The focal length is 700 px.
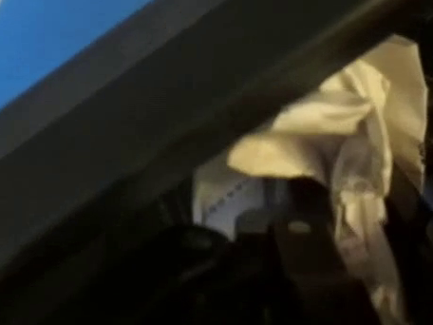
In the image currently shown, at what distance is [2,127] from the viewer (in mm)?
121

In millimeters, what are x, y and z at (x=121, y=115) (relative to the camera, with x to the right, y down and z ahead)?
(-16, -8, 114)

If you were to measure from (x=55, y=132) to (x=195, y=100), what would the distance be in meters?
0.025

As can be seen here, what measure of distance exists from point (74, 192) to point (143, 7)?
0.108ft

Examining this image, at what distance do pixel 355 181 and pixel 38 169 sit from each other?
0.067 metres

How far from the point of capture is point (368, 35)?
10.9cm

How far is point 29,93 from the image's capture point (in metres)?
0.119

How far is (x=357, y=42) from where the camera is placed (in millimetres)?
109

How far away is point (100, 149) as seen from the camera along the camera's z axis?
11.5cm

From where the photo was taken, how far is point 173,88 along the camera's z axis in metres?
0.112

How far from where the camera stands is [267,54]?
0.354ft

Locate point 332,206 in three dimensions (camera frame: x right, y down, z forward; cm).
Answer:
(2.4, 0.9, 14.8)

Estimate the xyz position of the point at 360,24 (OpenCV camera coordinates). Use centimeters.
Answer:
(2.2, -2.1, 10.6)

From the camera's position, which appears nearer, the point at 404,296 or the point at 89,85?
the point at 89,85

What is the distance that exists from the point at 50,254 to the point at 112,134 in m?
0.026

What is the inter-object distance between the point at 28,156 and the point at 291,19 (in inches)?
1.97

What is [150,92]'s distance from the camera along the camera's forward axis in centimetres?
11.3

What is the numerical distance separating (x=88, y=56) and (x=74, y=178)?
0.021m

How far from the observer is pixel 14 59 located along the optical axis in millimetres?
121
